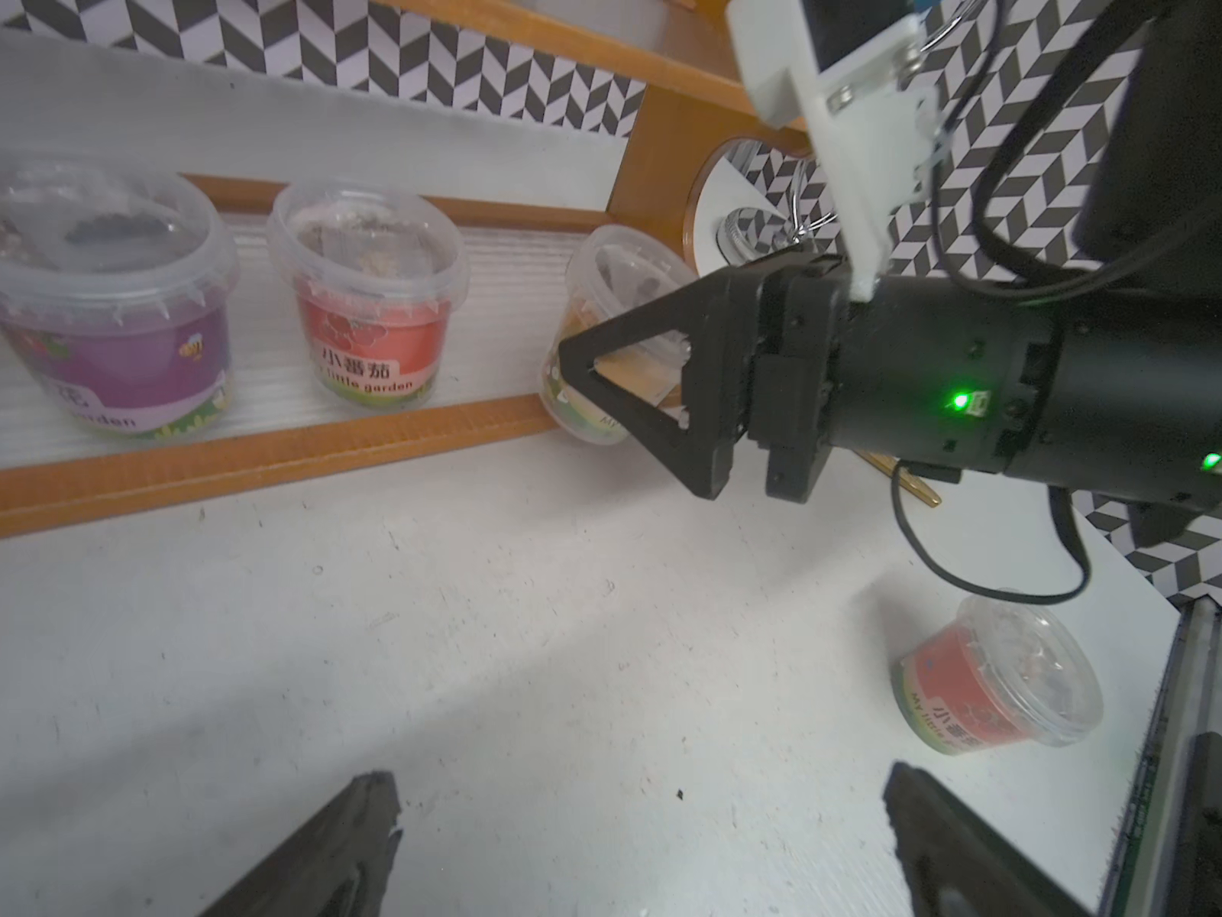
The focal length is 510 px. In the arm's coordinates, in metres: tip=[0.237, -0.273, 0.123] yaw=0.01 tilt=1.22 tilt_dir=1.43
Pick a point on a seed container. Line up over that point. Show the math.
Seed container: at (623, 269)
Where the gripper would land: (500, 870)
Gap right in the image: about 0.005 m
Gap up in the image: about 0.192 m
Image right, in the arm's axes = (cos(yaw), sin(yaw)) = (cos(0.01), sin(0.01)) = (1.000, 0.010)
Image up, in the arm's axes = (-sin(yaw), cos(yaw)) = (-0.010, 1.000)
Move = gap right * image right + gap up * image up = 0.005 * (1.000, 0.010) + 0.192 * (-0.010, 1.000) = (0.003, 0.192) m
New position = tip + move = (0.237, -0.273) + (0.003, 0.192) = (0.240, -0.081) m
Length of the move = sqrt(0.003^2 + 0.192^2) = 0.192 m
Already lined up (within 0.02 m)? 0.192 >= 0.02, so no
